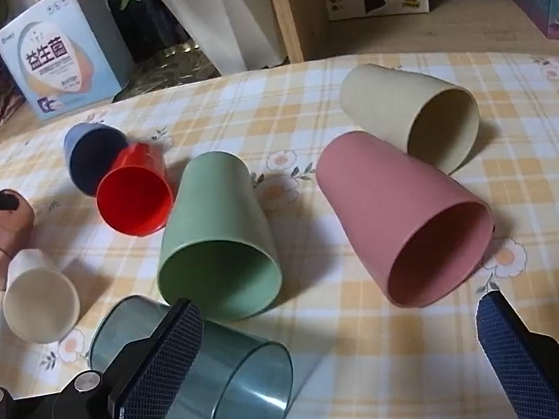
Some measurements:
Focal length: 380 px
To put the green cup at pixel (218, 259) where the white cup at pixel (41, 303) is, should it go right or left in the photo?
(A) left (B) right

A

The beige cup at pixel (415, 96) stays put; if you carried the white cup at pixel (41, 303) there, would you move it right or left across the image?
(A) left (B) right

B

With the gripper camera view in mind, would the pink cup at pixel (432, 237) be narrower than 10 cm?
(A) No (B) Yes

B

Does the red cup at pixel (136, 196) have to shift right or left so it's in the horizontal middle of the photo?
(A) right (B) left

A

